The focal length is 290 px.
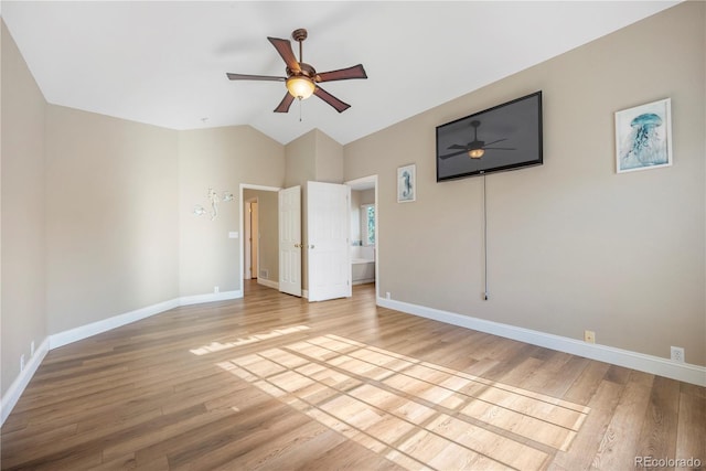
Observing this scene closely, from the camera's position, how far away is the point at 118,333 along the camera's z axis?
12.0 feet

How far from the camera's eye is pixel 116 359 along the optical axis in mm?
2906

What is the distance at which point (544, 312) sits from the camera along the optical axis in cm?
311

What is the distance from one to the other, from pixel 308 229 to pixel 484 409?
4000mm

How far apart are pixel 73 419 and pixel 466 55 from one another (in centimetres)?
461

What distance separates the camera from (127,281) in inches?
163

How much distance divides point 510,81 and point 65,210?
17.5 feet

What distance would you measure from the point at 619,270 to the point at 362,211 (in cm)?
624

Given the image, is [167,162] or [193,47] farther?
[167,162]

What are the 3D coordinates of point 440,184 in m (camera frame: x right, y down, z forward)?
(1.21, -0.70, 4.08)

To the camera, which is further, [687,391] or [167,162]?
[167,162]

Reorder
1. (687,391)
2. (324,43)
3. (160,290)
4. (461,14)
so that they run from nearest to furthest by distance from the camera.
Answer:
1. (687,391)
2. (461,14)
3. (324,43)
4. (160,290)

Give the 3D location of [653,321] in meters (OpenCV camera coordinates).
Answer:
(2.54, 0.73, 2.49)

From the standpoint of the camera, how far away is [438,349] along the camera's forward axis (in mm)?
3113

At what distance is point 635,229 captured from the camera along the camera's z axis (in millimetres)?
2551

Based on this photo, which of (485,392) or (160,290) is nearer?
(485,392)

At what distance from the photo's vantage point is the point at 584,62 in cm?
283

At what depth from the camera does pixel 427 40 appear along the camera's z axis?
3.12 metres

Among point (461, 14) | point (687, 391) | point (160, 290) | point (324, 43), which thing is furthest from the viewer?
point (160, 290)

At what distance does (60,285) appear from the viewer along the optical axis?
3352mm

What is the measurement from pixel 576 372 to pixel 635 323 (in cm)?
68

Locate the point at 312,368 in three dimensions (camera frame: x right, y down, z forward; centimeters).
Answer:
(-36, 121, 267)

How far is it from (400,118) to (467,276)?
8.50 ft
